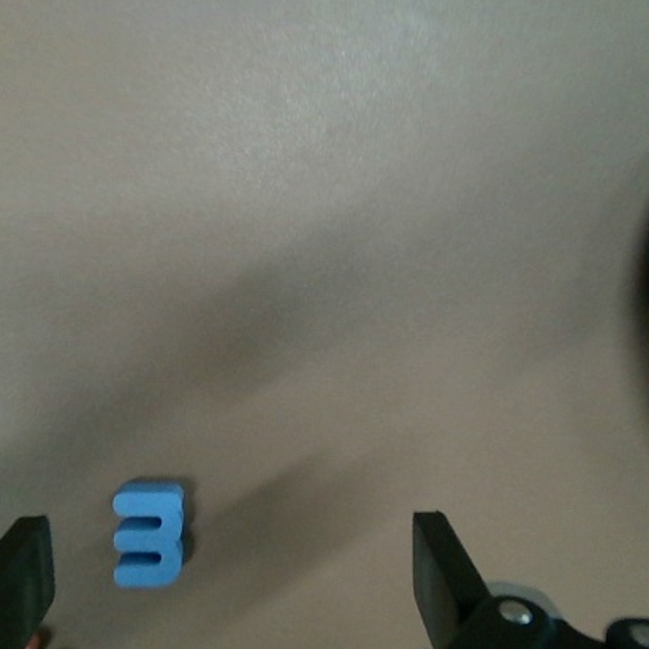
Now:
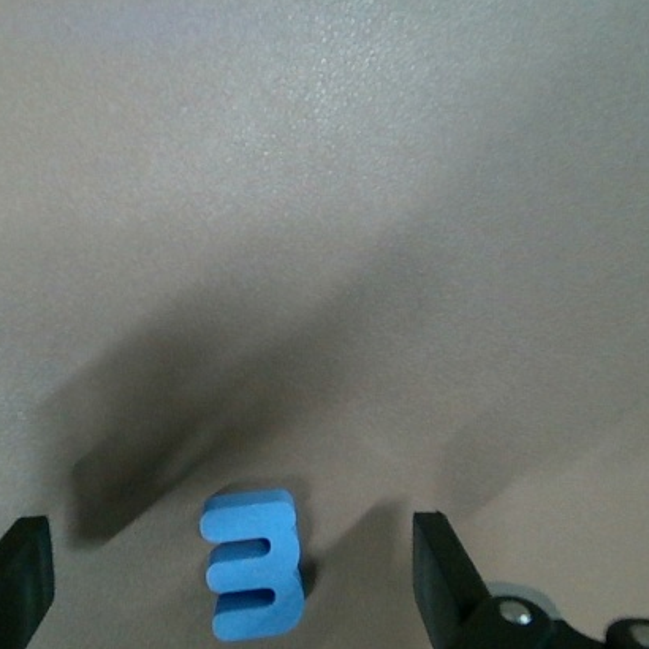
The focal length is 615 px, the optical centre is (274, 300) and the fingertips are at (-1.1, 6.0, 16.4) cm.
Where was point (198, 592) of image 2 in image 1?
[107, 550]
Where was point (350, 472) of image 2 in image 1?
[229, 472]
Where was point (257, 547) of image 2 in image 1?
[152, 522]
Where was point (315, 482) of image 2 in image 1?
[200, 479]
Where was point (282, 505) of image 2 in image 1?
[173, 495]
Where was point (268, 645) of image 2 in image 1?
[151, 592]
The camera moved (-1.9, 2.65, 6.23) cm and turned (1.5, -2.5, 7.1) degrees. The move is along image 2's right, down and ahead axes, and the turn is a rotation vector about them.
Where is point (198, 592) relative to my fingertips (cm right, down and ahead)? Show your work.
Same point in image 1: (107, 550)
Lens distortion: small
With the camera's turn undone = (107, 550) rotated by (-1.5, 2.5, -7.1) degrees = (167, 584)
Parallax in x = 167 − 198 = -31 px
Pixels from centre = 167 − 274 = -107 px
Depth = (focal length × move right − pixels from centre × move ahead) ÷ parallax = (615 × (-1.9) − (-107) × 6.23) ÷ (-31) = (-1168.5 − (-666.61)) ÷ (-31) = -501.89 ÷ (-31) = 16.2 cm
Right of the camera = (x − centre x) × depth ÷ focal length = (198 − 274) × 16.2 ÷ 615 = -2.0 cm
Down from the camera = (y − centre y) × depth ÷ focal length = (592 − 300) × 16.2 ÷ 615 = 7.7 cm
From the fingertips = (right, down, depth) − fingertips = (-2.0, 7.7, 16.2) − (-1.1, 6.0, 16.4) = (-0.9, 1.7, -0.2) cm
Between the fingers? maybe
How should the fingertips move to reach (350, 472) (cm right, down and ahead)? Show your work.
Same point in image 1: (229, 472)
Lens distortion: small
With the camera's turn undone = (229, 472) rotated by (-1.5, 2.5, -7.1) degrees = (278, 492)
Parallax in x = 278 − 350 = -72 px
Pixels from centre = 278 − 274 = 4 px
Depth = (focal length × move right − pixels from centre × move ahead) ÷ parallax = (615 × (-1.9) − 4 × 6.23) ÷ (-72) = (-1168.5 − 24.92) ÷ (-72) = -1193.42 ÷ (-72) = 16.6 cm
Right of the camera = (x − centre x) × depth ÷ focal length = (350 − 274) × 16.6 ÷ 615 = 2.1 cm
Down from the camera = (y − centre y) × depth ÷ focal length = (472 − 300) × 16.6 ÷ 615 = 4.6 cm
From the fingertips = (right, down, depth) − fingertips = (2.1, 4.6, 16.6) − (-1.1, 6.0, 16.4) = (3.2, -1.4, 0.2) cm
Between the fingers? maybe
